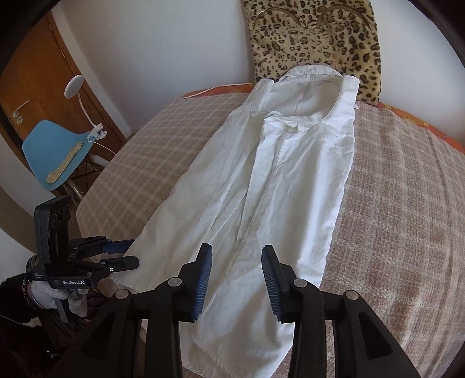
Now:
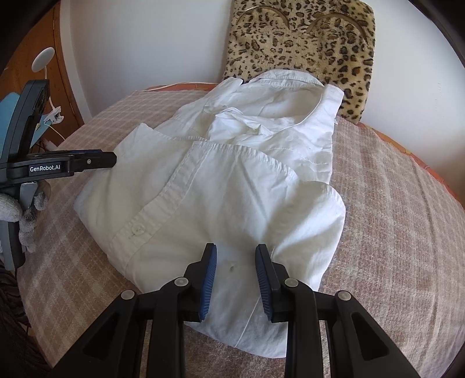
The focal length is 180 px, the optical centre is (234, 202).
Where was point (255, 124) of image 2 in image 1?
[294, 123]
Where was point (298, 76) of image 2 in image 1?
[319, 70]
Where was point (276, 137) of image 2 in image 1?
[310, 132]
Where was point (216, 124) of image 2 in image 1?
[266, 126]
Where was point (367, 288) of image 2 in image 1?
[385, 234]
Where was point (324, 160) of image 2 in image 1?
[348, 143]
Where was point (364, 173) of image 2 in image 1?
[382, 150]
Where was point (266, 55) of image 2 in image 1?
[288, 54]
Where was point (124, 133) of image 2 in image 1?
[184, 139]
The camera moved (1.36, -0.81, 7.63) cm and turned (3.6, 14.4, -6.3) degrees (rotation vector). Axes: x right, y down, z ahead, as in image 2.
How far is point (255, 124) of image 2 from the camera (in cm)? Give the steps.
Match in image 1: (294, 123)
Lens distortion: too large to triangulate
Estimated depth: about 19.1 cm
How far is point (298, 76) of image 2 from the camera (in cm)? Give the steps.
Match in image 1: (319, 70)
Lens distortion: too large to triangulate
Estimated depth: about 29.6 cm
